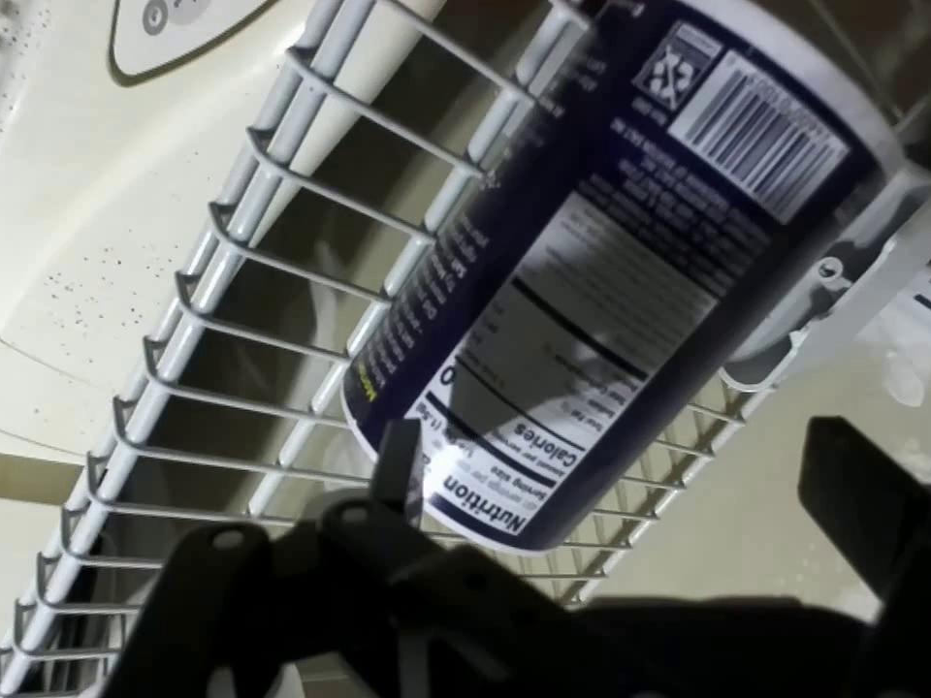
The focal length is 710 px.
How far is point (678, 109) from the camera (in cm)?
14.9
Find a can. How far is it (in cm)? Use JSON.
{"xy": [699, 153], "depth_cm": 14.9}
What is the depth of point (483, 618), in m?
0.08
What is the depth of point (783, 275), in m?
0.16
